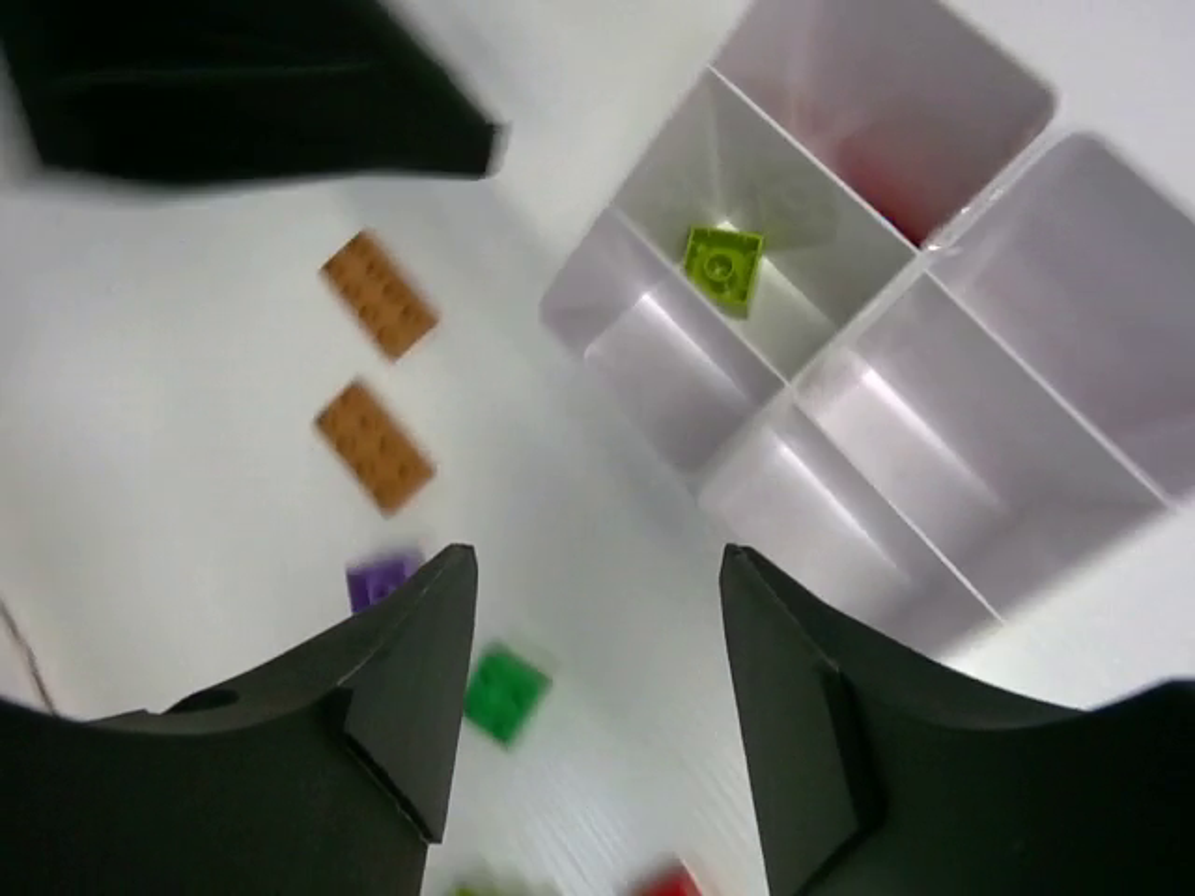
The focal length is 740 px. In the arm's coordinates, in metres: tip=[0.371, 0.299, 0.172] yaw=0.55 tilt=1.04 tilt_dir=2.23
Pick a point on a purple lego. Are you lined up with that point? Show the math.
Purple lego: at (370, 579)
Spot straight below the gripper: (682, 574)
Offset right in the image ~ -0.139 m
Offset up in the image ~ -0.001 m
Image right, in the arm's axes = (cos(yaw), sin(yaw)) = (cos(0.55), sin(0.55)) = (0.853, 0.523)
Image up, in the arm's axes = (-sin(yaw), cos(yaw)) = (-0.523, 0.853)
Move = offset right * image right + offset up * image up = -0.139 * (0.853, 0.523) + (-0.001) * (-0.523, 0.853) = (-0.118, -0.074) m
New position = tip + move = (0.371, 0.299) + (-0.118, -0.074) = (0.253, 0.225) m
Distance to move = sqrt((-0.118)**2 + (-0.074)**2) = 0.139 m
Lined up (within 0.02 m)? 0.139 >= 0.02, so no
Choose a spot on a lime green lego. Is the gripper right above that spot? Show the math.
Lime green lego: at (723, 260)
Spot straight below the gripper: (682, 574)
Offset right in the image ~ 0.025 m
Offset up in the image ~ 0.135 m
Image right, in the arm's axes = (cos(yaw), sin(yaw)) = (cos(0.55), sin(0.55)) = (0.853, 0.523)
Image up, in the arm's axes = (-sin(yaw), cos(yaw)) = (-0.523, 0.853)
Move = offset right * image right + offset up * image up = 0.025 * (0.853, 0.523) + 0.135 * (-0.523, 0.853) = (-0.049, 0.128) m
New position = tip + move = (0.371, 0.299) + (-0.049, 0.128) = (0.322, 0.427) m
Distance to move = sqrt((-0.049)**2 + 0.128**2) = 0.137 m
Lined up (within 0.02 m)? 0.137 >= 0.02, so no
